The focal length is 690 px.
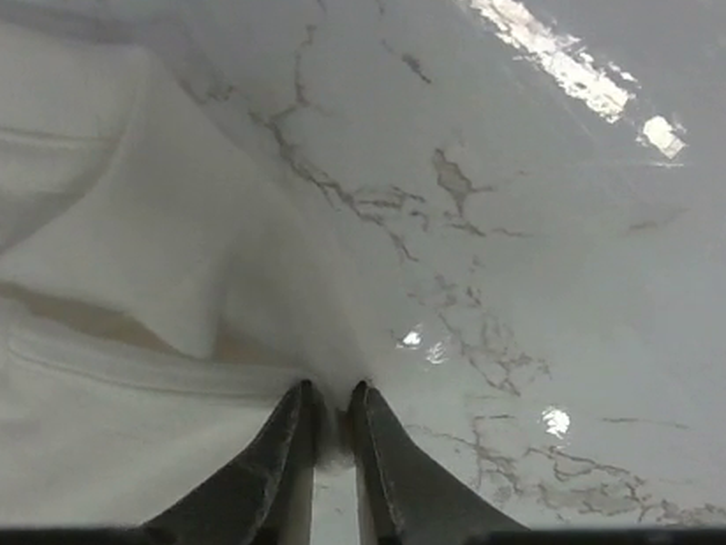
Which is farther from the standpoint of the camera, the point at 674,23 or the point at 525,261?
the point at 525,261

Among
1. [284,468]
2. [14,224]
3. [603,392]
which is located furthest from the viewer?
[603,392]

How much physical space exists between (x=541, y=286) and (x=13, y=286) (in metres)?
0.105

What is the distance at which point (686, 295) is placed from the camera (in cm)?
14.5

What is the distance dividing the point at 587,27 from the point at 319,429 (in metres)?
0.097

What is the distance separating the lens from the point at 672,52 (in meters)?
0.121

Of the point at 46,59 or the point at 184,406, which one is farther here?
the point at 184,406

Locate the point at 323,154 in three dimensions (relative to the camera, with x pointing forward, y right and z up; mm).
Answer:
(127, -7, 21)

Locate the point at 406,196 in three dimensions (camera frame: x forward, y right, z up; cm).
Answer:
(13.1, 0.8, 1.4)

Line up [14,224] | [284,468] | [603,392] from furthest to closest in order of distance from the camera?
[603,392]
[14,224]
[284,468]

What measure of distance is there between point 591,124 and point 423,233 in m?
0.036

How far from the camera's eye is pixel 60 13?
0.113m

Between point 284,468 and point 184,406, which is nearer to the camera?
point 284,468

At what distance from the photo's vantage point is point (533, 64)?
121 mm

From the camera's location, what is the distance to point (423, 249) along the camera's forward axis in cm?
13.7

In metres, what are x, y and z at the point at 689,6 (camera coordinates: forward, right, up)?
(0.118, 0.054, 0.044)

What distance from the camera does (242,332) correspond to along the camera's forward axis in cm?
14.0

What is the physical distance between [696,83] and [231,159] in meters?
0.083

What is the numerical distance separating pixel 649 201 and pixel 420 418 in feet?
0.220

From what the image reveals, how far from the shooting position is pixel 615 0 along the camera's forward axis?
0.117m

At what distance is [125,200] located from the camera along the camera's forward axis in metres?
0.125

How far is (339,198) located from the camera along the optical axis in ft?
0.429

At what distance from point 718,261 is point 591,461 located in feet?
0.185
